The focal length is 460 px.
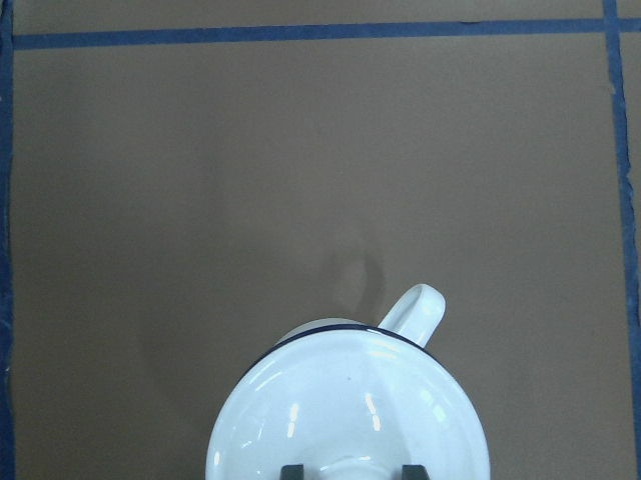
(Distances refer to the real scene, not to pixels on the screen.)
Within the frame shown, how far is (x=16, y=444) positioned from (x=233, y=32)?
294mm

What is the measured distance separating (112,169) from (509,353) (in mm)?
278

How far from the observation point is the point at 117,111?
29.9 cm

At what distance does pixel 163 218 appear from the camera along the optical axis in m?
0.296

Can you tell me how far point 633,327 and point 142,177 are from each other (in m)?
0.329

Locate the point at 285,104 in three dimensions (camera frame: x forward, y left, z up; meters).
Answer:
(0.301, 0.022, 0.089)

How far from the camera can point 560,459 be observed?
0.292 metres

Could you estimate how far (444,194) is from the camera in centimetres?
30.0

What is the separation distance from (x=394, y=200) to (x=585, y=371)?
16.3 cm

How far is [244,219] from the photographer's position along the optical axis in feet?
0.973

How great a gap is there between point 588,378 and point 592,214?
0.105 m

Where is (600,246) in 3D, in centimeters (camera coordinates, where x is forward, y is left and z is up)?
(30.0, -18.1, -0.3)

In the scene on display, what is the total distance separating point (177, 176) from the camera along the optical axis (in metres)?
0.297

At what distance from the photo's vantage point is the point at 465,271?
297mm

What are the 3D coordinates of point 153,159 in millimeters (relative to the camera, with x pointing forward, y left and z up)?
(298, 107, 53)

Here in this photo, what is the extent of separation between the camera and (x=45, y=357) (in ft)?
0.949

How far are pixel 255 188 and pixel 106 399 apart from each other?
6.35 inches

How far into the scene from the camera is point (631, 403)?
294 millimetres
